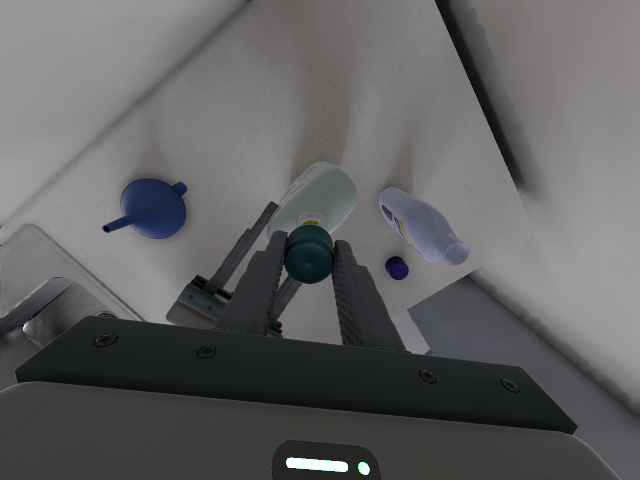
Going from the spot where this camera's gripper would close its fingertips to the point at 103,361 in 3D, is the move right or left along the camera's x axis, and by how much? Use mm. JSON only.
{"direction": "left", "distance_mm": 40}

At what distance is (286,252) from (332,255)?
3.2 centimetres

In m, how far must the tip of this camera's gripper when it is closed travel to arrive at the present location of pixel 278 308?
0.146

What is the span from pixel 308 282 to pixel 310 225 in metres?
0.045

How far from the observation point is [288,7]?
40.0 centimetres

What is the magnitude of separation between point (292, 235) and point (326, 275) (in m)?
0.040

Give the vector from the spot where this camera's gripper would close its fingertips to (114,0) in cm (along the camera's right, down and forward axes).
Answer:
(-19.3, -24.2, 5.1)

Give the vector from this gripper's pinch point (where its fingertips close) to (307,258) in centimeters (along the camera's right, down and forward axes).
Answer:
(-0.1, 0.5, -2.4)

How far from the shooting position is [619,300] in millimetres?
516

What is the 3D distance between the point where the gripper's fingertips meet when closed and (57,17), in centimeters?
30.9

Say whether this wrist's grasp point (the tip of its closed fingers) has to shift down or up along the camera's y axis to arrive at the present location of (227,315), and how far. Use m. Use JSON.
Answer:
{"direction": "down", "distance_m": 0.020}

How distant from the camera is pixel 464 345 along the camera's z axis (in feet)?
3.867

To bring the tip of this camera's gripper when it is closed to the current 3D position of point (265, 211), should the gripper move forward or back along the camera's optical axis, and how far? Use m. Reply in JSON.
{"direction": "forward", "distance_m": 0.098}

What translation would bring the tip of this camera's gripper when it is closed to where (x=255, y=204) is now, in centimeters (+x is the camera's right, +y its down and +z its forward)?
(-11.4, -7.5, 29.1)

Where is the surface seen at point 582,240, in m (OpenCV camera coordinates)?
(0.504, 0.001, 0.508)

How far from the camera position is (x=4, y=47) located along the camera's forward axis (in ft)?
0.756

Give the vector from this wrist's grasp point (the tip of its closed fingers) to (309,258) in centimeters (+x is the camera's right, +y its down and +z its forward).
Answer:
(0.1, 0.5, -2.4)

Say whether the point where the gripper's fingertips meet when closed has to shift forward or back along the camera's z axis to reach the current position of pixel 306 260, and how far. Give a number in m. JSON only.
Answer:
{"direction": "back", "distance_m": 0.023}

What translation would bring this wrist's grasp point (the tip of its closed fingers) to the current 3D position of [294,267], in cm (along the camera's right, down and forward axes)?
(-1.0, 1.2, -2.2)

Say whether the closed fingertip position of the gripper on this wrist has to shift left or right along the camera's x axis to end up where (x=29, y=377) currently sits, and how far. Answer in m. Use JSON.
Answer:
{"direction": "left", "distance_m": 0.051}
